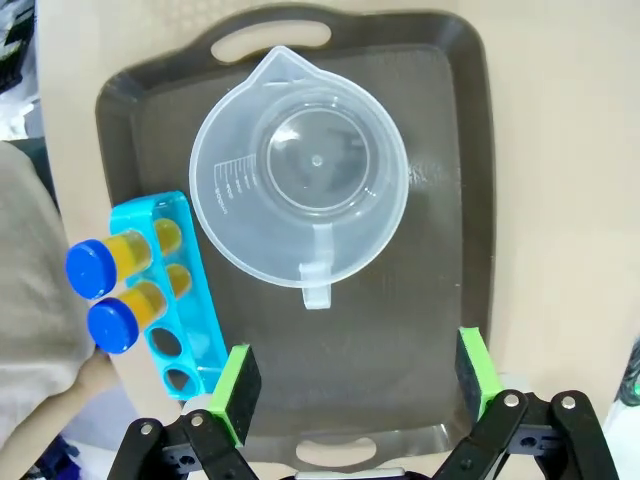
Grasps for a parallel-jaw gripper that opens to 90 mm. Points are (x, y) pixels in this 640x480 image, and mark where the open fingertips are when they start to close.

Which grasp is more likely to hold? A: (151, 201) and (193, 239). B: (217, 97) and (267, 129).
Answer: B

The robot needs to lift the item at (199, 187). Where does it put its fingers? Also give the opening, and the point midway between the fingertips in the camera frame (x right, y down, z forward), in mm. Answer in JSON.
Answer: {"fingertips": [[211, 104], [261, 142]], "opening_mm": 32, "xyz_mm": [-43, -61, 169]}

